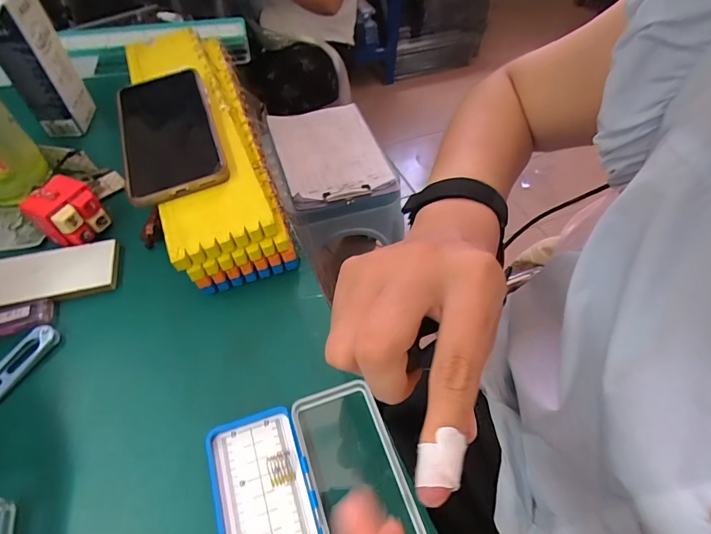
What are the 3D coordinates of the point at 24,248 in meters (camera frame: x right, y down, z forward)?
(-0.286, -0.016, 0.351)

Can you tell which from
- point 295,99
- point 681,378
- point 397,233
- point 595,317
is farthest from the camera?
point 295,99

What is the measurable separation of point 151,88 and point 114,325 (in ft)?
0.73

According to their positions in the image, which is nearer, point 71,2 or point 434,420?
point 434,420

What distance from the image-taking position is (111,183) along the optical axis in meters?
0.40

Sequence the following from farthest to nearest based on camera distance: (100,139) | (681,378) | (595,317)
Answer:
(100,139)
(595,317)
(681,378)

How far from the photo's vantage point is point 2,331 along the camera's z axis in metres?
0.30

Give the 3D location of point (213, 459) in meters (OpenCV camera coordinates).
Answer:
(-0.089, 0.121, 0.254)

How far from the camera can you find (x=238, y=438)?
0.861ft

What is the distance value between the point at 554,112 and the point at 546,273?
145mm

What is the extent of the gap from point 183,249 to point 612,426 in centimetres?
28.9

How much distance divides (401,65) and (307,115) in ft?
3.06

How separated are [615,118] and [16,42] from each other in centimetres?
48.3

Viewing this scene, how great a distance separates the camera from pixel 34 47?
0.37 m

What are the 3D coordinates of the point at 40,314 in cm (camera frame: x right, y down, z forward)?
(-23.8, 3.6, 30.6)

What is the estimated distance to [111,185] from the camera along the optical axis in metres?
0.40

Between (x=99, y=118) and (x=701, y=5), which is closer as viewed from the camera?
(x=701, y=5)

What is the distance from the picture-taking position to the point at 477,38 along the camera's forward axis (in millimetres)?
1860

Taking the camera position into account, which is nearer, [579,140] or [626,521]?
[626,521]

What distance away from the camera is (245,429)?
26.6cm

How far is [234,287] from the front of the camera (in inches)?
13.31

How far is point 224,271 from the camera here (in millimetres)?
316

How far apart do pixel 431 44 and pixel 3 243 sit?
5.412 feet
